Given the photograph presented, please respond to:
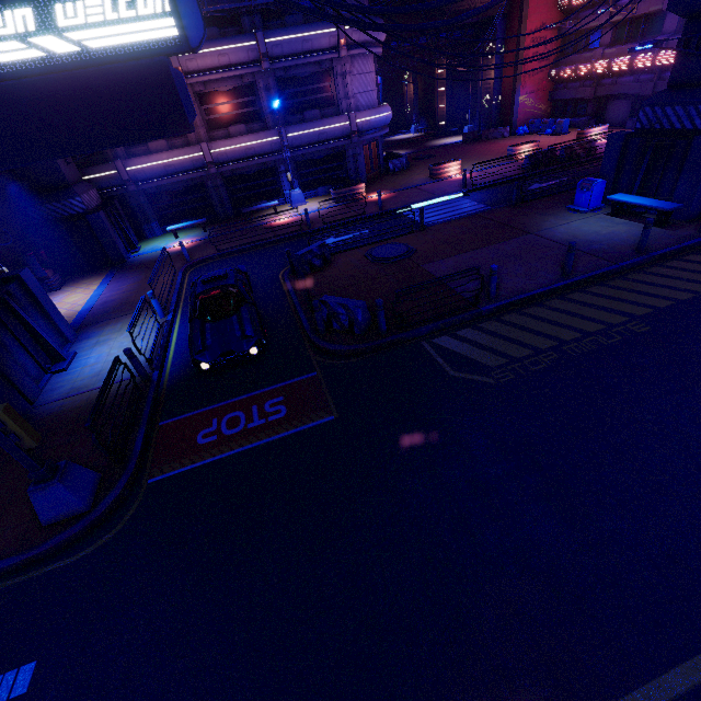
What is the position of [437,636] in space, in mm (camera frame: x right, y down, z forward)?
(1140, 3751, 4590)

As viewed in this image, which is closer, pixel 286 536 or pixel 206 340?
pixel 286 536

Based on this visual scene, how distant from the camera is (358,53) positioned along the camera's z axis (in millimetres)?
22109

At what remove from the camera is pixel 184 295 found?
50.4 ft

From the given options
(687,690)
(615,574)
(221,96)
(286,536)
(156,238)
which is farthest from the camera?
(156,238)

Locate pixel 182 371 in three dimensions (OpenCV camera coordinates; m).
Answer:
(-5.06, 0.64, 10.54)

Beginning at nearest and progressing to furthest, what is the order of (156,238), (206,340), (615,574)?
1. (615,574)
2. (206,340)
3. (156,238)

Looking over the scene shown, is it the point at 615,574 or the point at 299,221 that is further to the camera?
the point at 299,221

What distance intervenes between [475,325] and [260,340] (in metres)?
6.14

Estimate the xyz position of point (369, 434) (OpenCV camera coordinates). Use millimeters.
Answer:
(409, 1789, 7484)

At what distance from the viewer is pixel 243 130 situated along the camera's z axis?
2270 centimetres

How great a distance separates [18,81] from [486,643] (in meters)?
8.55

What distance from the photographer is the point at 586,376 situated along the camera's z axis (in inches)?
309

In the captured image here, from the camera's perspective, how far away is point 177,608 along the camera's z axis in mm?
5352

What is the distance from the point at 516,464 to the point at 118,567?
7.19 m

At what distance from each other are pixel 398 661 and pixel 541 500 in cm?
324

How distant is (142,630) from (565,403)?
8.42 metres

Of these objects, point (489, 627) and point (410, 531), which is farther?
point (410, 531)

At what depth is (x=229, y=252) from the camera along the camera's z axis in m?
18.9

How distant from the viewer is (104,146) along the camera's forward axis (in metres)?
4.30

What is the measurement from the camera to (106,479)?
24.2ft

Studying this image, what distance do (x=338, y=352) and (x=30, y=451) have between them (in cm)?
675

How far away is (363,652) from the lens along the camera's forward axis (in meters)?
4.58
